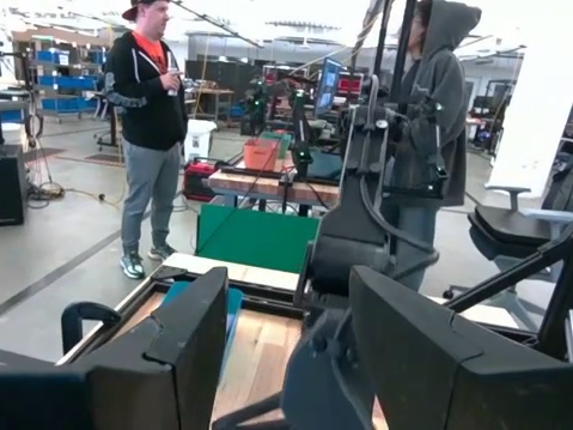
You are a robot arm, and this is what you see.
pixel (532, 296) depth (from camera):
2.68 m
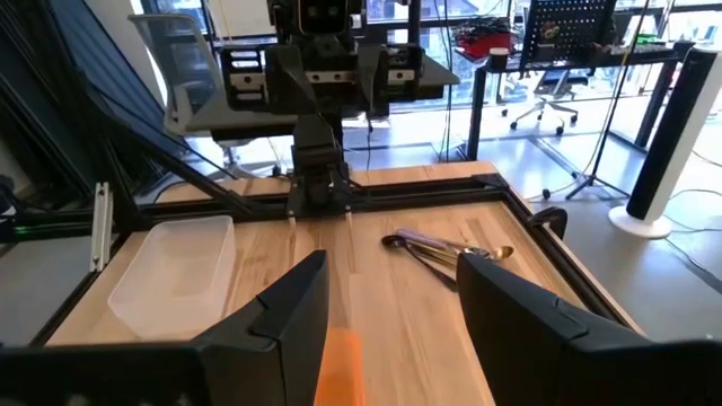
pixel (679, 43) depth (from camera):
2.23 m
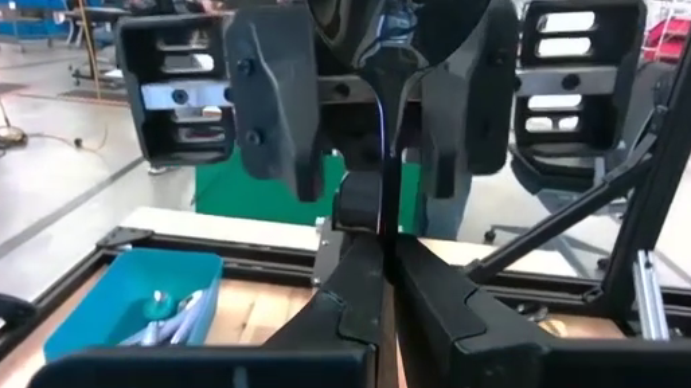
pixel (57, 57) depth (from camera):
5.79 m
